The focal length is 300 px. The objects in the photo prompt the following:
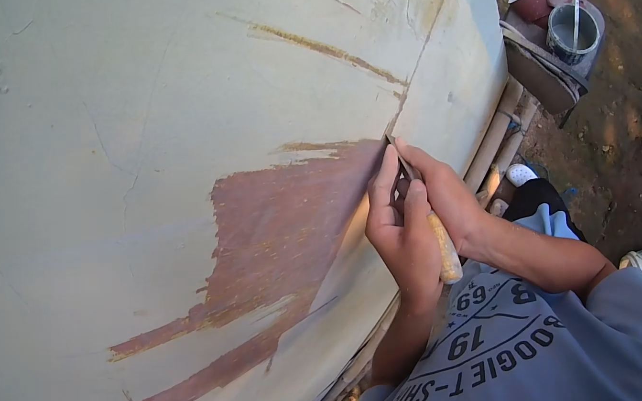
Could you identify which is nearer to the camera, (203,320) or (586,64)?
(203,320)

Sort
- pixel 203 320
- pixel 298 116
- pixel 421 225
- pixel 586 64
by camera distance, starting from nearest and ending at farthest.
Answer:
pixel 298 116 → pixel 203 320 → pixel 421 225 → pixel 586 64

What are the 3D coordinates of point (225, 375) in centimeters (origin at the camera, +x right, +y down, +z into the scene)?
(-13.1, 23.1, 32.4)

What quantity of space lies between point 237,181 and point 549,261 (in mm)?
325

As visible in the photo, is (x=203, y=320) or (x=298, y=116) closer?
(x=298, y=116)

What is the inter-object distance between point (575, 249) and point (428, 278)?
204 mm

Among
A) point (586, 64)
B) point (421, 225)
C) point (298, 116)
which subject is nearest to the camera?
point (298, 116)

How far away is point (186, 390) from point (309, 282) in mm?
213

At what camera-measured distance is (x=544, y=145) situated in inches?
46.86

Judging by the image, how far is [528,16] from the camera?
0.754 m

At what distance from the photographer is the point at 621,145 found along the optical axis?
2.940ft

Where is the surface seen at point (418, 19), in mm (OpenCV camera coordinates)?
(86, -166, 223)

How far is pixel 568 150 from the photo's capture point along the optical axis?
1.116 meters

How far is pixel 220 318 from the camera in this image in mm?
244

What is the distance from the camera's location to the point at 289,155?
0.661 feet

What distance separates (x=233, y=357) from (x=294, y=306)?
4.22 inches

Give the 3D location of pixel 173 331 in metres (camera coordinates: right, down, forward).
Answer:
(-0.120, 0.106, 0.198)

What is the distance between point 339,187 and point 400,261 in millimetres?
91

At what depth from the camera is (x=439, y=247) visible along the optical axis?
0.867 ft

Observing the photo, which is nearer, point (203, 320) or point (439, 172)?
point (203, 320)

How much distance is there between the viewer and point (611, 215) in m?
0.994

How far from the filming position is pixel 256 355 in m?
0.362

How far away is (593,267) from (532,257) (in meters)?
0.115
